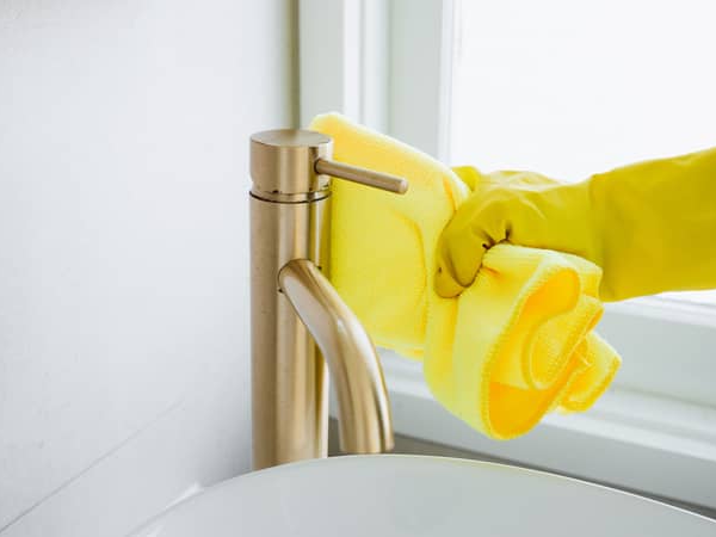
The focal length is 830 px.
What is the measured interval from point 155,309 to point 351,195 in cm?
22

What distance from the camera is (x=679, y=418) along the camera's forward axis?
33.5 inches

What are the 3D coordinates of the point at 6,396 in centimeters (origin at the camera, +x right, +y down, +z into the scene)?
(-23, 8, 54)

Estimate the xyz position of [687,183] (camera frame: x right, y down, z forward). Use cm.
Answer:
(22, -6, 54)

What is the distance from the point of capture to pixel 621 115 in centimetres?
86

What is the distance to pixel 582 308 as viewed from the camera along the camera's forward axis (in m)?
0.47

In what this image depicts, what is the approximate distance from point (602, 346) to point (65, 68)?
1.27ft

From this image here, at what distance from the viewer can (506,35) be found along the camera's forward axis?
88cm

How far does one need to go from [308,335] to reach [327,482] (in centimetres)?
10

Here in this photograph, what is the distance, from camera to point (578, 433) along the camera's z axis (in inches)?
32.6

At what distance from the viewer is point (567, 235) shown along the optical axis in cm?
53

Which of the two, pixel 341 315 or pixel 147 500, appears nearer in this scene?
pixel 341 315

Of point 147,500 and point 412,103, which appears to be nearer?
point 147,500

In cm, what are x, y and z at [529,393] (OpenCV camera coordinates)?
(10, 8, 50)

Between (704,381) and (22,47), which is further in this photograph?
(704,381)

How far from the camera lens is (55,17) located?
0.53 metres

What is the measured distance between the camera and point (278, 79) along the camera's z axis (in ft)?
2.62

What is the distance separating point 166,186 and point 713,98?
55 centimetres

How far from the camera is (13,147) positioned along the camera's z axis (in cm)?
51

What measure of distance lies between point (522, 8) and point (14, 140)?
558 mm

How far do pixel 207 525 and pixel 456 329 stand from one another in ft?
0.62

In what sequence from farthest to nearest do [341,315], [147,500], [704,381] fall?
[704,381] > [147,500] > [341,315]

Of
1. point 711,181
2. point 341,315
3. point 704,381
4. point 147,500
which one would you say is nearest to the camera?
point 341,315
